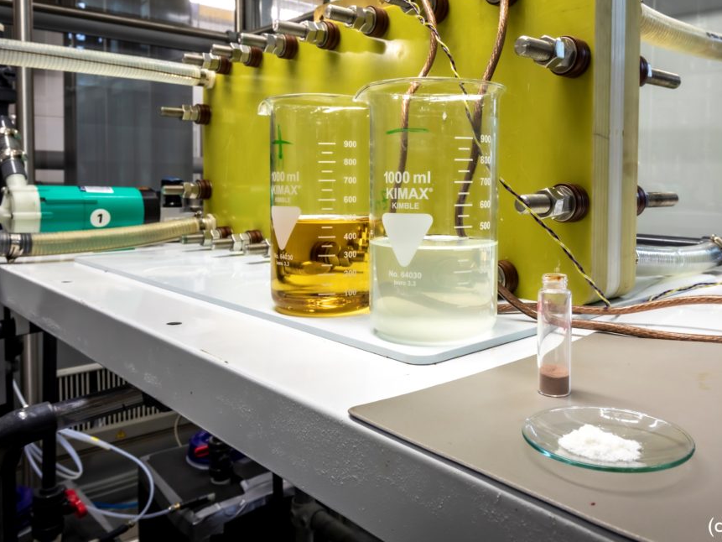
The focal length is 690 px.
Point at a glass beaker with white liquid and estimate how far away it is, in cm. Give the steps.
Location: (433, 207)
Edge pixels: (433, 78), (433, 341)
Span in pixels = 341 - 78 = 263 px
True span: about 16.2 cm
Depth = focal length * true span / span in pixels = 690 * 16.2 / 263 = 42.5 cm
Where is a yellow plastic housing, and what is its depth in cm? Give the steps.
Location: (527, 112)
Edge pixels: (213, 112), (636, 112)
Span in pixels = 636 - 213 = 423 px
True span: about 32.3 cm
Depth = focal length * true span / span in pixels = 690 * 32.3 / 423 = 52.7 cm
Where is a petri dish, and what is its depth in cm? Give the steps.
Location: (615, 422)
Edge pixels: (521, 429), (693, 446)
Span in pixels = sqrt((693 - 521)^2 + (446 - 429)^2) = 173 px
True span: about 7.3 cm
Depth = focal length * true span / span in pixels = 690 * 7.3 / 173 = 29.1 cm
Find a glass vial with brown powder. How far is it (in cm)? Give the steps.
Location: (554, 336)
Edge pixels: (554, 273), (554, 396)
Span in pixels = 396 - 273 = 123 px
True span: about 6.0 cm
Depth = focal length * true span / span in pixels = 690 * 6.0 / 123 = 33.7 cm
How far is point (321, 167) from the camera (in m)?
0.53
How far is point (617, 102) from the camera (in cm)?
50.8
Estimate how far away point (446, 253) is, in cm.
40.2
